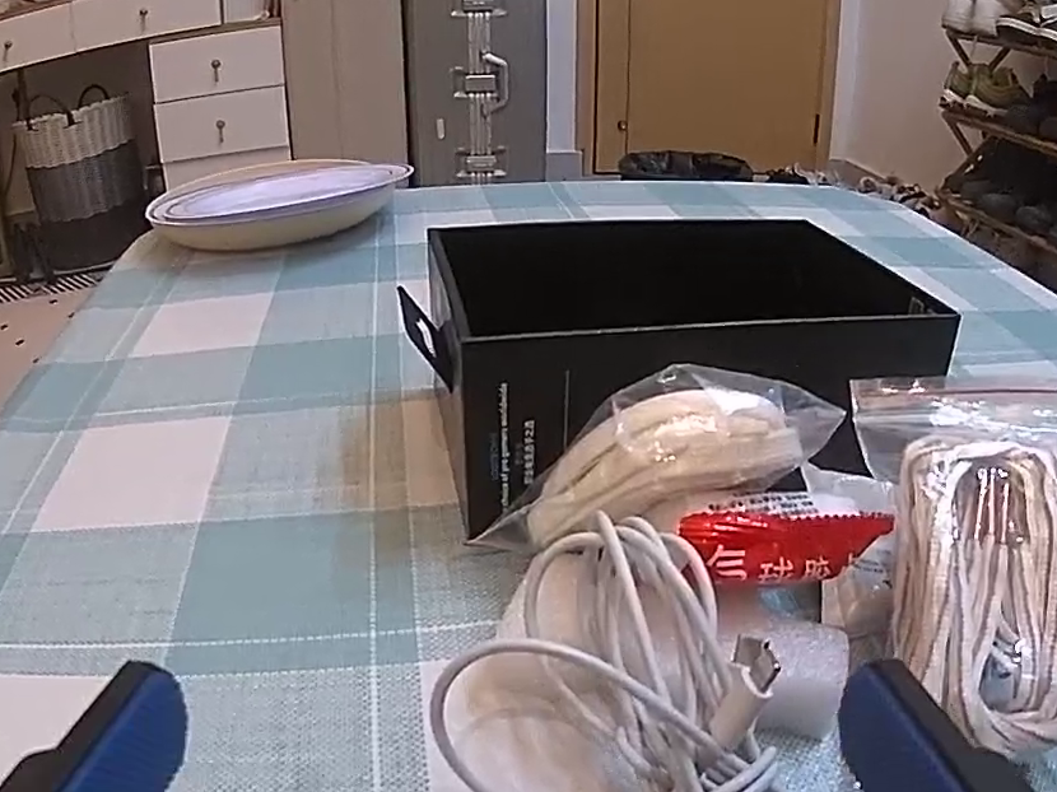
Looking at the picture, what's the actual width of the red-edged packet at (786,537) in m? No need to be exact. Format: JSON
=> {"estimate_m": 0.02}
what depth is the red-edged packet at (786,537) at
[m] No need to be exact. Format: JSON
=> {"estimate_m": 0.19}
